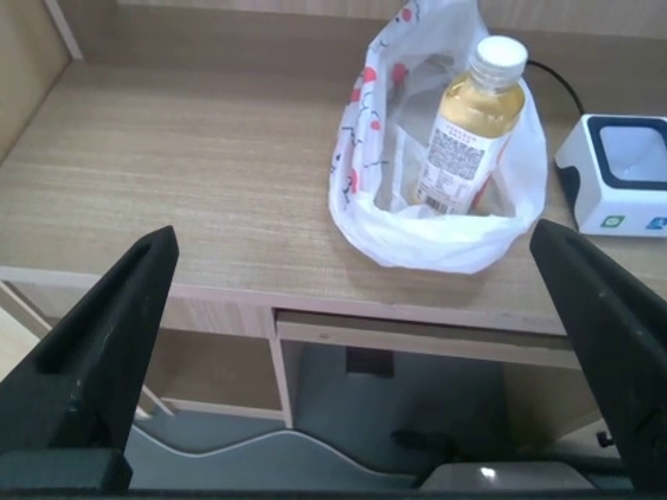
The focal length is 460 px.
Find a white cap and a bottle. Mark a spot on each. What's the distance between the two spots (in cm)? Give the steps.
White cap: pixel (499, 56), depth ≈ 32.5 cm
Bottle: pixel (484, 97), depth ≈ 34.4 cm
Gap across the image ≈ 2.4 cm
Depth gap = 34.4 - 32.5 = 1.9 cm
Straight-line distance = √(gap across the image² + depth gap²) = √(2.4² + 1.9²) = 3.1 cm
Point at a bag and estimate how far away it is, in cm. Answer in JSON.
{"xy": [418, 50], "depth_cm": 54.2}
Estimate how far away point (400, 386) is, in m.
1.044
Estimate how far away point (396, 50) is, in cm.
51.9
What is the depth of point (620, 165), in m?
0.427
